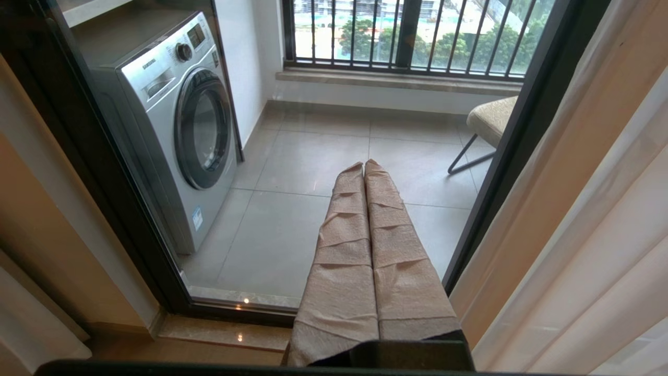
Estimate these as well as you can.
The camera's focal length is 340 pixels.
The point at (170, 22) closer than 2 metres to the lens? Yes
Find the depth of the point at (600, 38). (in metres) Roughly 0.3 metres
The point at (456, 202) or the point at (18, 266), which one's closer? The point at (18, 266)
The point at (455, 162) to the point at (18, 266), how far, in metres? Roughly 1.8 metres
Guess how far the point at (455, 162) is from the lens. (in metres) Roughly 1.8 metres
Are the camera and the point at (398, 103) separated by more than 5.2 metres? No
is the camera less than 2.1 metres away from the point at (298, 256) Yes
